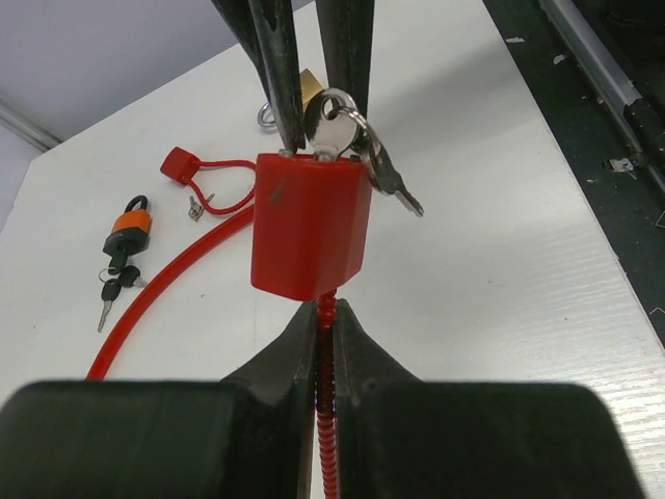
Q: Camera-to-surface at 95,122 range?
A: 686 mm.
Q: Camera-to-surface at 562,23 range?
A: 316 mm.
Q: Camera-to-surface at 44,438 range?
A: 31 mm.
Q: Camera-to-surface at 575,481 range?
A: 30 mm.
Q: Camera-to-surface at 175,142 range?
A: 487 mm.
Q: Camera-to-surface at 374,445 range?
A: 34 mm.
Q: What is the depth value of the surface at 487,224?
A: 262 mm.
